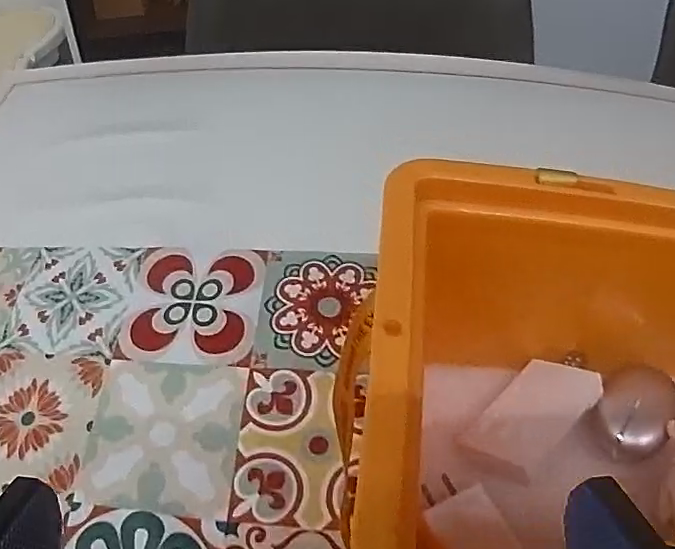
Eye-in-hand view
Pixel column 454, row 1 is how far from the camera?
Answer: approximately 61.1 centimeters
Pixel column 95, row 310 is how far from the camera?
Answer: approximately 40.4 centimeters
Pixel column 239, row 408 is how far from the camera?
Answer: approximately 35.5 centimeters
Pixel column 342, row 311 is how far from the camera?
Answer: approximately 40.4 centimeters
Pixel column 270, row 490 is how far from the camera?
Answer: approximately 32.0 centimeters
